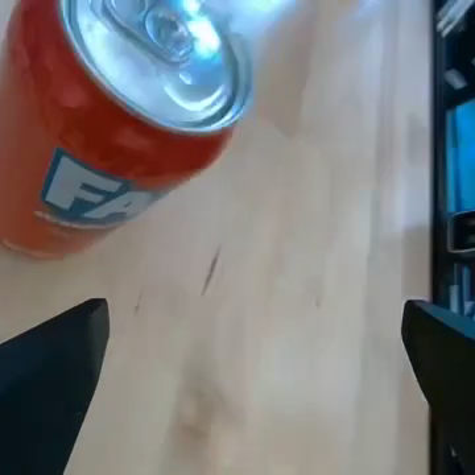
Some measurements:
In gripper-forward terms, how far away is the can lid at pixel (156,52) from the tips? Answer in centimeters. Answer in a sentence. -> Depth-wise, along the approach, the can lid at pixel (156,52) lies in front of the fingers by 1.6 centimeters.
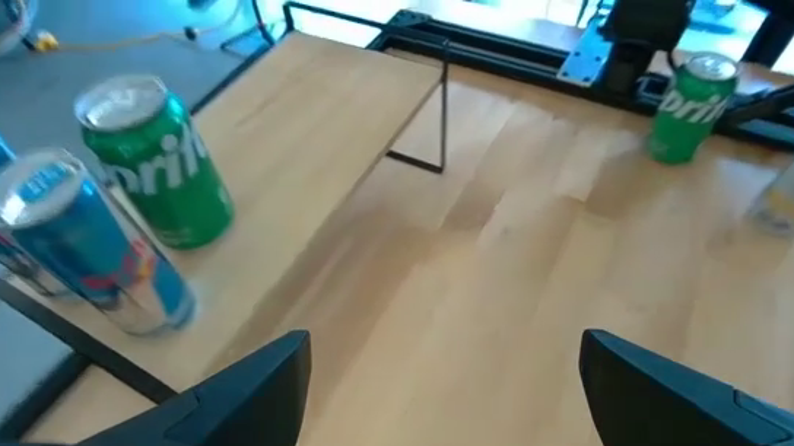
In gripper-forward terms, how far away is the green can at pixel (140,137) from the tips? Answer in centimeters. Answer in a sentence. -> Depth-wise, along the approach, the green can at pixel (140,137) lies in front of the fingers by 20.8 centimeters.
